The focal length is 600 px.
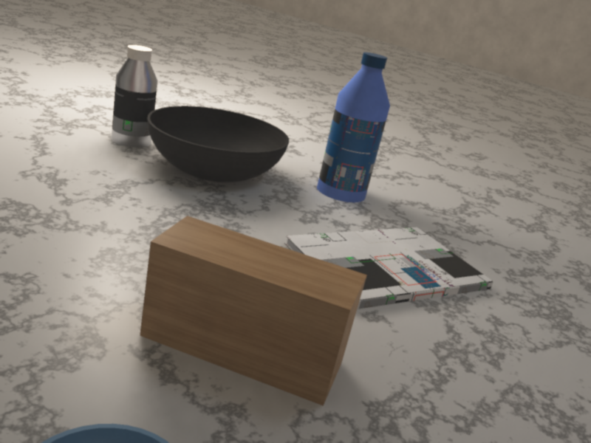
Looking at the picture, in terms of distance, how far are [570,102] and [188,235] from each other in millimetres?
2001

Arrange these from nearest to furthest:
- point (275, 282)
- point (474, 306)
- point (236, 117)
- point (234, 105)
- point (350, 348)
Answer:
point (275, 282) → point (350, 348) → point (474, 306) → point (236, 117) → point (234, 105)

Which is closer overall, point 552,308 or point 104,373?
point 104,373

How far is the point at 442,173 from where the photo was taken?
0.974 m

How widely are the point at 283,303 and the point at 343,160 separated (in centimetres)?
38.6

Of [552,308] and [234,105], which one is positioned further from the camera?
[234,105]

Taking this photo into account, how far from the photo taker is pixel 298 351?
396 mm

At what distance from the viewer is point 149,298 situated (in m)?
0.420

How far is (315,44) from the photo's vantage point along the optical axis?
212.3 cm

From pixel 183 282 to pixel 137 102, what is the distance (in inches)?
16.89

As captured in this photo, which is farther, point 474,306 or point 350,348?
point 474,306

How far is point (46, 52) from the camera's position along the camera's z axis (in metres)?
1.181

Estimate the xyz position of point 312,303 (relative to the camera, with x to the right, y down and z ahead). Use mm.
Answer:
(11, 53, 381)

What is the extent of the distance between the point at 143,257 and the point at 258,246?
155 millimetres

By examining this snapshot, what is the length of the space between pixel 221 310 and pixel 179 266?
0.041 m

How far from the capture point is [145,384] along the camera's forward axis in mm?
390

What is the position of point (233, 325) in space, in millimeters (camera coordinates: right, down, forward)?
(-42, 71, 406)

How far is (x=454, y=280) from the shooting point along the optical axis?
0.599m

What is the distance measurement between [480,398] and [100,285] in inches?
12.22

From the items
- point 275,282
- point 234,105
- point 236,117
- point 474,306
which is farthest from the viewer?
point 234,105

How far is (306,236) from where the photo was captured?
624 mm

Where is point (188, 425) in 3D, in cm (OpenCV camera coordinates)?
(-6.5, 12.5, 36.5)

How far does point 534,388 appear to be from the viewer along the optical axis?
18.65 inches
